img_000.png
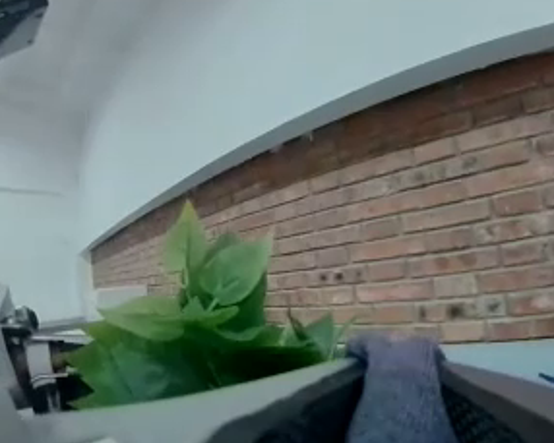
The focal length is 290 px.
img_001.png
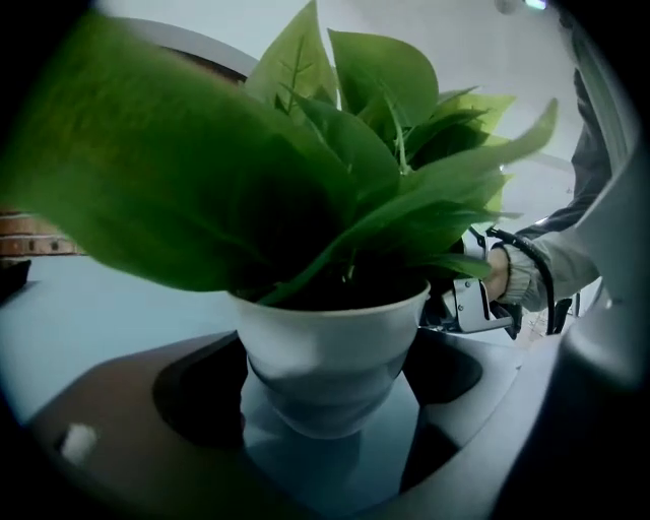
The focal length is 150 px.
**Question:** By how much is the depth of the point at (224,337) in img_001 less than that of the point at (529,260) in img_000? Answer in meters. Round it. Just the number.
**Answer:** 0.37

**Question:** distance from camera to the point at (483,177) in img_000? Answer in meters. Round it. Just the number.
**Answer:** 0.54

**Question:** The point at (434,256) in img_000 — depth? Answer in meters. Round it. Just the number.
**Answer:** 0.63

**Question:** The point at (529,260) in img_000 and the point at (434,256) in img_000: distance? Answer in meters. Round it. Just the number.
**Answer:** 0.23

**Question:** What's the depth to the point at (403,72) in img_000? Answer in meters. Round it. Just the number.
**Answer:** 0.58

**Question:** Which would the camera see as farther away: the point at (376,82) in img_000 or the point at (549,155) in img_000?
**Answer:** point at (376,82) in img_000

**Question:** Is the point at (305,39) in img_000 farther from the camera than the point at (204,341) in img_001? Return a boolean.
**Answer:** True

